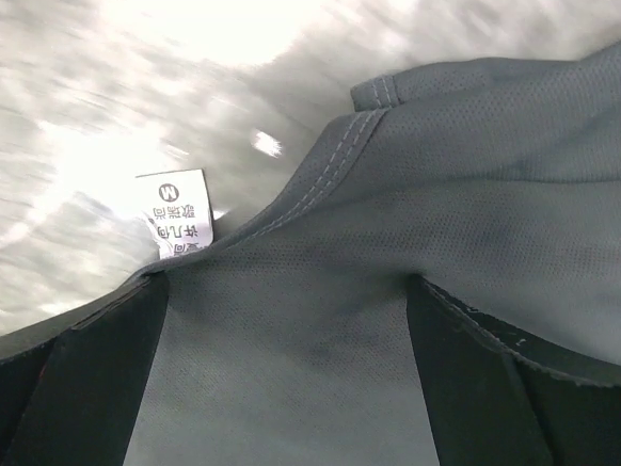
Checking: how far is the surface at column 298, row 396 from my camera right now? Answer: ~6.6 in
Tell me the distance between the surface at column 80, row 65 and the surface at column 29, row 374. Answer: ~3.7 in
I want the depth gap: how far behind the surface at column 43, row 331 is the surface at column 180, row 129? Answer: ~1.7 in
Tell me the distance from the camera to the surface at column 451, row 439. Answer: ~4.1 in
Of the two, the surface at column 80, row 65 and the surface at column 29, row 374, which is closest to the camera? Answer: the surface at column 29, row 374
